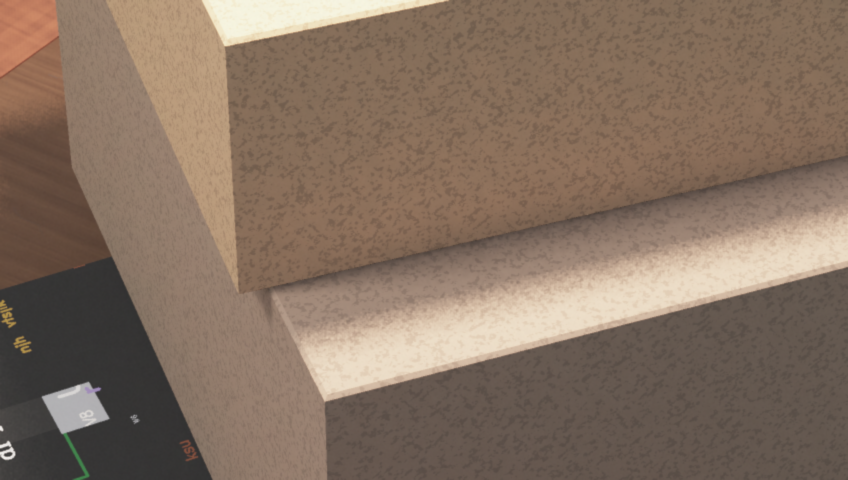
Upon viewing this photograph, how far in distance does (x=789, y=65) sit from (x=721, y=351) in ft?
0.180

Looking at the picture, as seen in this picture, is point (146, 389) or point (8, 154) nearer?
point (146, 389)

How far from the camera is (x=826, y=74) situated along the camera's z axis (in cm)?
55.6

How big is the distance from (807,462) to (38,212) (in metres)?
0.231

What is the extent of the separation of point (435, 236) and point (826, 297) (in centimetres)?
7.4

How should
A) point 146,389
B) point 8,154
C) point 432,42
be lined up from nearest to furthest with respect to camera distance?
point 432,42
point 146,389
point 8,154

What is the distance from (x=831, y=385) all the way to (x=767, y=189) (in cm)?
4.0

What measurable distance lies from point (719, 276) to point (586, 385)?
0.032m

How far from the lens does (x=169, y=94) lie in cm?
56.5

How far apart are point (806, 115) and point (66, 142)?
0.818ft

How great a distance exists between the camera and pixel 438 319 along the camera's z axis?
0.537m

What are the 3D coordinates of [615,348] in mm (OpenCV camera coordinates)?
(35, 20, 541)

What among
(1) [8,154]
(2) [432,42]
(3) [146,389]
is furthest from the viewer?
(1) [8,154]

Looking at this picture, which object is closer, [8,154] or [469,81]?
[469,81]

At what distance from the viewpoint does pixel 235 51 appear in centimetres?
50.6

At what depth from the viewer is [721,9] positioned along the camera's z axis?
0.537 meters

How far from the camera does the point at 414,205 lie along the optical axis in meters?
0.542

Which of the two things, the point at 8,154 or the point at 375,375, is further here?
the point at 8,154

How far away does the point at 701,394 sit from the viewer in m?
0.557

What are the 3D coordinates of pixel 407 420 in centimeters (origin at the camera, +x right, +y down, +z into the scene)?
(-0.3, 3.2, 53.3)

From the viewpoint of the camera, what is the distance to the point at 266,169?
52.5 cm

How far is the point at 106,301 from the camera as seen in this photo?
0.687 metres

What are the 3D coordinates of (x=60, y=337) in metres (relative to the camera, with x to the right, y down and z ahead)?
(-0.083, 0.022, 0.678)
